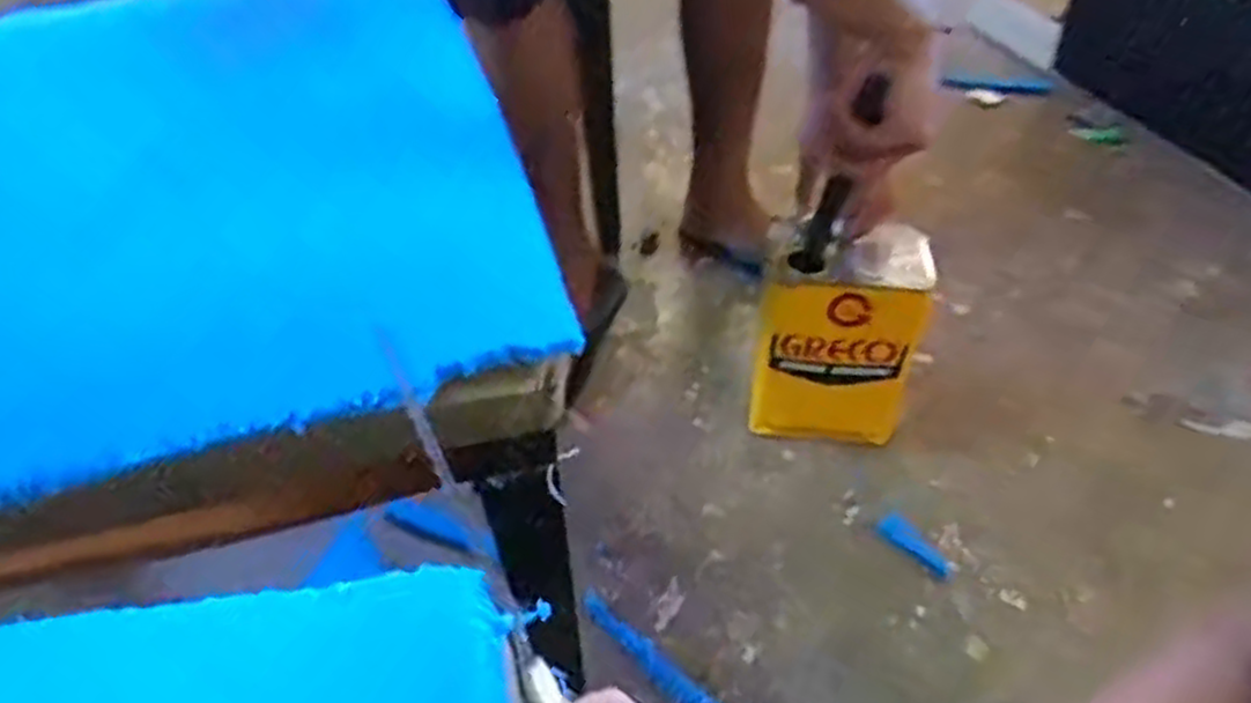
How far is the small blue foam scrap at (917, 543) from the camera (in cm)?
87.3
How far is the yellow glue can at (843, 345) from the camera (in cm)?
92.9
